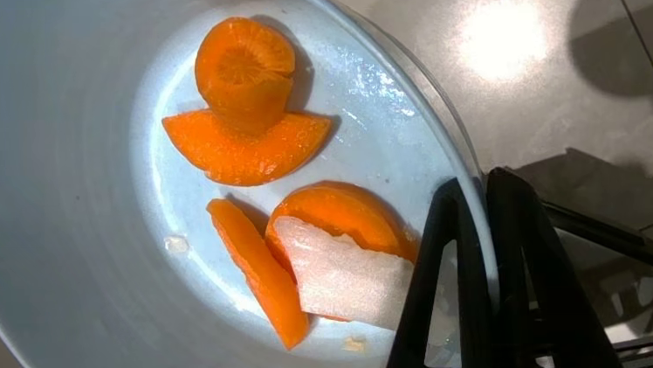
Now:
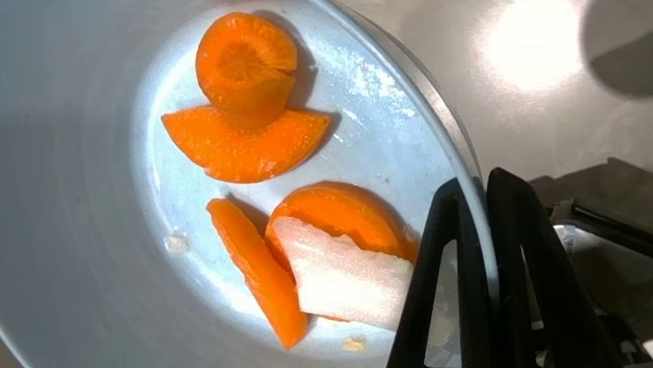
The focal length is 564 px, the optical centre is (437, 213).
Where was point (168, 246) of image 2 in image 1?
moved
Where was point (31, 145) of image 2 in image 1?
moved
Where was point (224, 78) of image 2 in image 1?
moved
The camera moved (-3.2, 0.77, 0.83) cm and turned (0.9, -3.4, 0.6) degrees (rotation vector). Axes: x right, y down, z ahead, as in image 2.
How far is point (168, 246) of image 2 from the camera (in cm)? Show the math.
Match in image 1: it moved, so can't triangulate
Estimated depth ~ 14.6 cm
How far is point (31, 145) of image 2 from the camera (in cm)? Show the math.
Match in image 1: it moved, so can't triangulate
Estimated depth ~ 11.8 cm
